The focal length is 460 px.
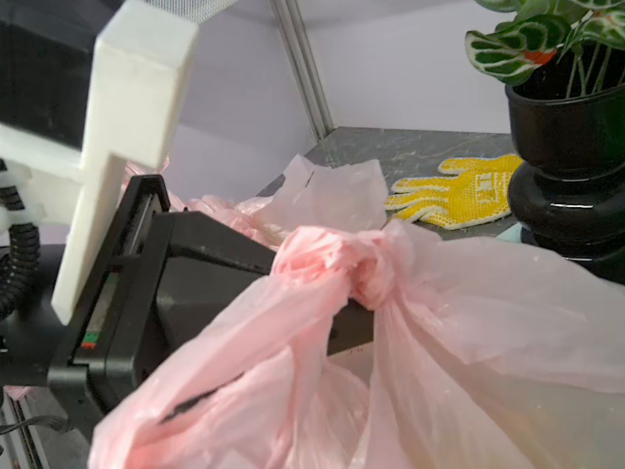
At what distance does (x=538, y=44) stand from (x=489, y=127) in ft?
1.362

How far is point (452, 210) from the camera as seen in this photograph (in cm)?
59.1

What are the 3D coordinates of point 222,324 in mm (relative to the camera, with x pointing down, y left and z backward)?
(22, 24, -115)

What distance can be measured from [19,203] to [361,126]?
815 mm

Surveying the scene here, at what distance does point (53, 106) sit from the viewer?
10.3cm

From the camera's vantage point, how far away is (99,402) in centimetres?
11.9

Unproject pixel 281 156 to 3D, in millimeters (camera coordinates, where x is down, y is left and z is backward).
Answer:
(-139, 66, -917)

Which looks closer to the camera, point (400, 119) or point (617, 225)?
point (617, 225)

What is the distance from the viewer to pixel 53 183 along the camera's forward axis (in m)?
0.117

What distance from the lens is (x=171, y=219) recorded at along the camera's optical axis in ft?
0.509

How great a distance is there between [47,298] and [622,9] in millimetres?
323

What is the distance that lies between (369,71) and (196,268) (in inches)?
28.95

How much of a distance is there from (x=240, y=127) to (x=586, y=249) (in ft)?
1.929

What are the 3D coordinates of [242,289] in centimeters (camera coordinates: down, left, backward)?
(1.6, 2.2, -14.0)

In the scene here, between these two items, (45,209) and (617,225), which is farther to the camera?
(617,225)

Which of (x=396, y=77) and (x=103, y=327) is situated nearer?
(x=103, y=327)

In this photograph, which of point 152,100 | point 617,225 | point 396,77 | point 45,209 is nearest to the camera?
point 152,100

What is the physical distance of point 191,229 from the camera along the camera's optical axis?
15.4 centimetres

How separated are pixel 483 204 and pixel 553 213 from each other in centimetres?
18.1

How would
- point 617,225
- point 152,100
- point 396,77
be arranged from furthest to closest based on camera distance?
1. point 396,77
2. point 617,225
3. point 152,100

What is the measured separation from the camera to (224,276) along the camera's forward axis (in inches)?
5.62

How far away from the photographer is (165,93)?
102 millimetres

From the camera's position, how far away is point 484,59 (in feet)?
1.089
